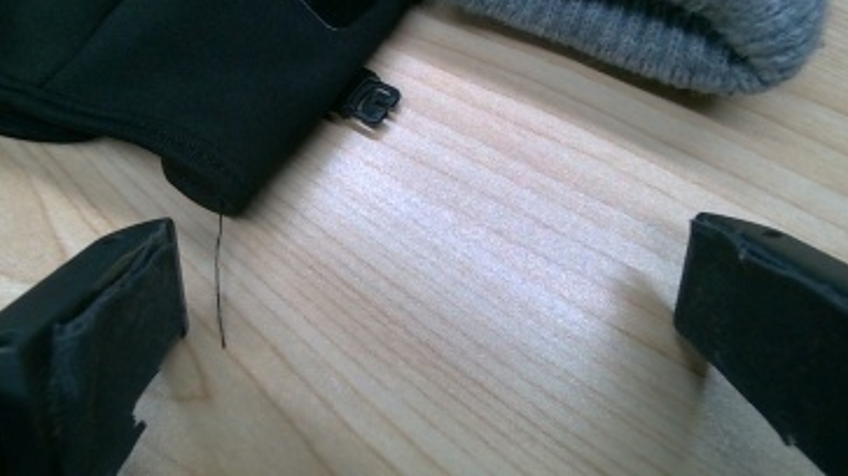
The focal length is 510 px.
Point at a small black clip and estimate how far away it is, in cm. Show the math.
Location: (370, 96)
Edge pixels: (349, 89), (386, 113)
Size in pixels = √((386 - 349)² + (113 - 89)²) = 44 px
Physical size ≈ 1.0 cm
Distance from the camera = focal length · physical size / size in pixels = 510 · 1.0 / 44 = 11.6 cm
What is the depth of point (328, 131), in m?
0.12
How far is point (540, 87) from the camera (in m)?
0.12
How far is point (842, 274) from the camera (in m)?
0.06
